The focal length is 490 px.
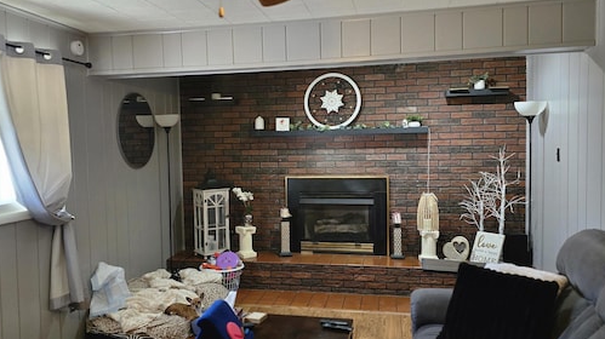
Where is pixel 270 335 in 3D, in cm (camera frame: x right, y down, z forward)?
(-17, 88, 258)

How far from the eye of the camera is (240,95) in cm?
552

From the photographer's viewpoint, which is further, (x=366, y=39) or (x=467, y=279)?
(x=366, y=39)

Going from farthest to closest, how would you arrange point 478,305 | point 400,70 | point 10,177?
point 400,70
point 10,177
point 478,305

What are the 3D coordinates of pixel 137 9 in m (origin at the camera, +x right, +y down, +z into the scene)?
(-1.04, -1.02, 3.04)

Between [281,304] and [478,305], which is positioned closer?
[478,305]

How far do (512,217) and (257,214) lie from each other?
265 cm

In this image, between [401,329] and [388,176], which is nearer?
[401,329]

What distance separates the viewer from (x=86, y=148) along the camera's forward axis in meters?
3.73

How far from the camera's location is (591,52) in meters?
3.19

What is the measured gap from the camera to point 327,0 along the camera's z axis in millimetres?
3008

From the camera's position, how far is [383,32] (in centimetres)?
337

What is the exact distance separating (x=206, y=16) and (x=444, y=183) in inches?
121

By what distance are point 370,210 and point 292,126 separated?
1.23 metres

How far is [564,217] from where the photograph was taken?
3.81 metres

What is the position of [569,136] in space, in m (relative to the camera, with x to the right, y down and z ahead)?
(1.92, -0.24, 3.66)

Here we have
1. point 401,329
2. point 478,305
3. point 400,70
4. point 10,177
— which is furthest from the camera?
point 400,70

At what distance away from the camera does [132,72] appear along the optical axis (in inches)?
147

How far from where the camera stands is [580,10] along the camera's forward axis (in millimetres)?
3119

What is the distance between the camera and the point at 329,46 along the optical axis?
11.3 feet

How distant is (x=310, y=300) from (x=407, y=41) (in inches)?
101

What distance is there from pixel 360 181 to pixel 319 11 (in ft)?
7.90

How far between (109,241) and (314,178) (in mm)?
2252
